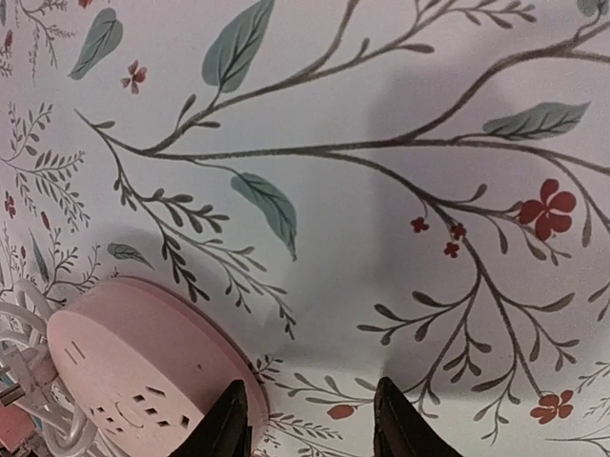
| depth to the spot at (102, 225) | 4.3in |
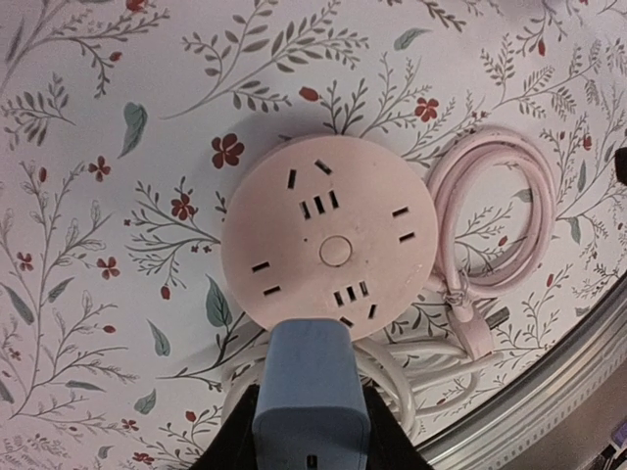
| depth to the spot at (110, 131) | 5.6in |
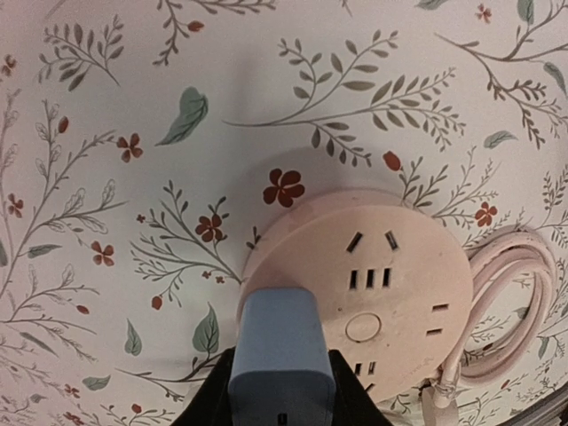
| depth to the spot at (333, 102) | 4.6in |
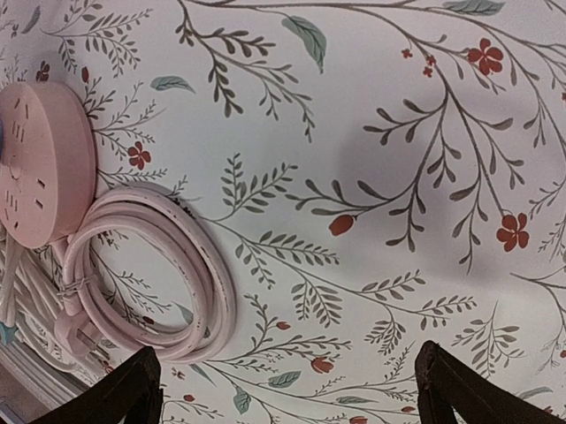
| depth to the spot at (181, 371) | 6.8in |
